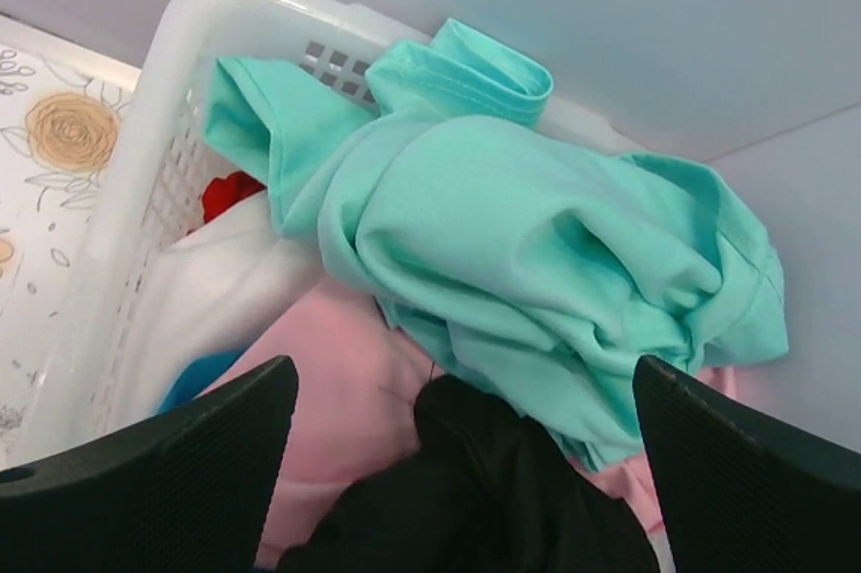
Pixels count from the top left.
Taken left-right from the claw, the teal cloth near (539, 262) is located 2.4 centimeters to the right.
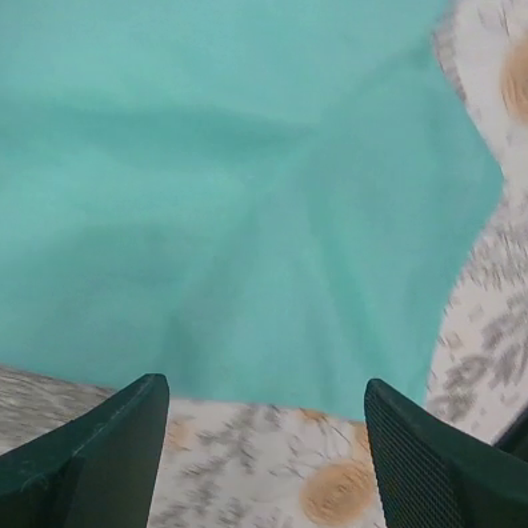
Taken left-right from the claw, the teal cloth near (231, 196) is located 1.4 centimeters to the left.
